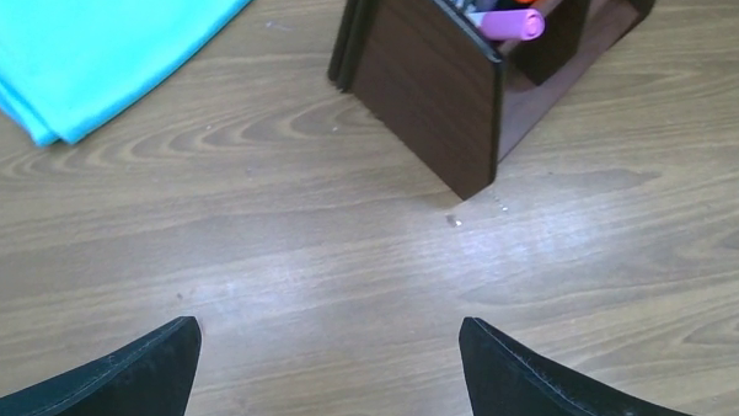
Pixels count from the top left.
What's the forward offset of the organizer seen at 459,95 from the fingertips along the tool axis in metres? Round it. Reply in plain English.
Only counting the approach direction, the organizer seen at 459,95 is forward of the fingertip plane by 0.16 metres.
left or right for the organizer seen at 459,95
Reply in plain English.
Compared with the jaws, the organizer seen at 459,95 is off to the right.
